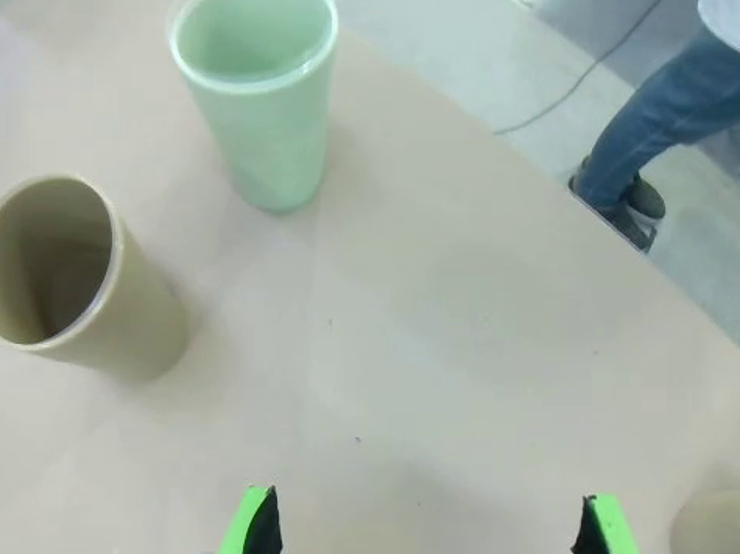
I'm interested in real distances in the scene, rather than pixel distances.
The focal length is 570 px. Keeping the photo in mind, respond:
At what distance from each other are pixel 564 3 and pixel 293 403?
1620 mm

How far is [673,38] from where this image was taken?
4.902 feet

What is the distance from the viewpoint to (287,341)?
387 mm

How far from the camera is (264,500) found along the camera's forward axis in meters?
0.119

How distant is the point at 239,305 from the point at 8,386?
213mm

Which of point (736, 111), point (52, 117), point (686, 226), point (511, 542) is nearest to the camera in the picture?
point (511, 542)

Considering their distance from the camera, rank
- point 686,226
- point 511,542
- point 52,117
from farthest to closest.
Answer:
point 686,226 > point 52,117 > point 511,542

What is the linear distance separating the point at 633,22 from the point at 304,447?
1.692 metres

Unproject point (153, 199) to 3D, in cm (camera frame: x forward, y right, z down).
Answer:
(42.8, -17.1, -6.3)

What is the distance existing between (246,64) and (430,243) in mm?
173

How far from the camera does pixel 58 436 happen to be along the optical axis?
38.1 centimetres

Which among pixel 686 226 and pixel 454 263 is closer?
pixel 454 263

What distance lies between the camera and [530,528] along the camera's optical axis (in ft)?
1.107

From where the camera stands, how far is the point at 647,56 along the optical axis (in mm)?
1474

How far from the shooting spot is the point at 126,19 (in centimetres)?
49.1

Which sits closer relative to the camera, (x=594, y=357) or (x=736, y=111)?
(x=594, y=357)

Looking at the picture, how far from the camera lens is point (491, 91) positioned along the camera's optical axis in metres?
1.439

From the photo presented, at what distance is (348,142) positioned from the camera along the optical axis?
42.5 centimetres

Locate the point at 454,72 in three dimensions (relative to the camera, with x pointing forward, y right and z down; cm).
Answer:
(146.1, 22.3, -55.4)

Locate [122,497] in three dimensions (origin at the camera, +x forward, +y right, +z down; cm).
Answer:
(36.5, -18.1, 15.6)

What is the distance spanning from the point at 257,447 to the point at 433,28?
143.9cm

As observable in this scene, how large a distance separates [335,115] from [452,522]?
309 mm

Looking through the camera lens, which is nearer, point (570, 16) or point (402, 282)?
point (402, 282)
